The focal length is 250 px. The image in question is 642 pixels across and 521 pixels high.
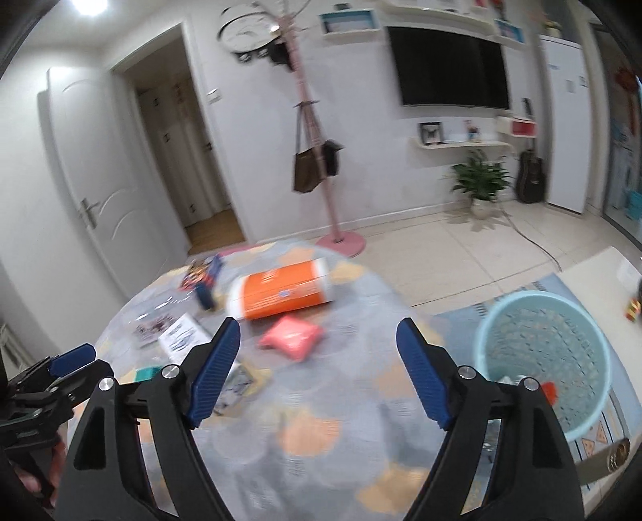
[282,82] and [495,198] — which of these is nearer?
[282,82]

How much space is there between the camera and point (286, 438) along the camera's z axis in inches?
6.80

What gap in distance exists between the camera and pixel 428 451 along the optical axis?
137mm

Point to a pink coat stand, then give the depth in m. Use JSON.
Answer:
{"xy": [321, 160], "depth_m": 1.392}

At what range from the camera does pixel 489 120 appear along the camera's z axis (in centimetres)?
144.0

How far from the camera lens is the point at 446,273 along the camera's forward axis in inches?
51.58

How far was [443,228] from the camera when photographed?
1.68 m

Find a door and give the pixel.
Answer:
(92,200)

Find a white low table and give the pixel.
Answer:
(602, 273)

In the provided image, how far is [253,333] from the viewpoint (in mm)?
279

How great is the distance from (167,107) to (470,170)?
343.3cm

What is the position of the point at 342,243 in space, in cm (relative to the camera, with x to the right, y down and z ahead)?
(15.5, -12.4, 174.9)

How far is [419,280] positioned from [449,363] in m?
1.35

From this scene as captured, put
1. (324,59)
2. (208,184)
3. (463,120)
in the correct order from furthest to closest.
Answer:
(208,184) → (463,120) → (324,59)

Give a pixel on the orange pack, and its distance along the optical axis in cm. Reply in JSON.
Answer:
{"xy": [281, 295], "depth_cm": 26.0}

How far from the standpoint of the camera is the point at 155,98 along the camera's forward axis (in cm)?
213.5

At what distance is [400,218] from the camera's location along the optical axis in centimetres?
189.1

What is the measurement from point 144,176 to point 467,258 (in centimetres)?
260.0

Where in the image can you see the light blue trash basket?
[542,361]

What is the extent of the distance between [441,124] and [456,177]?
46.1 cm

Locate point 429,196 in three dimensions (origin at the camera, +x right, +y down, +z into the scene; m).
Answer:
(0.870, -0.519, 1.802)

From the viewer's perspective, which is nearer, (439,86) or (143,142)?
(439,86)
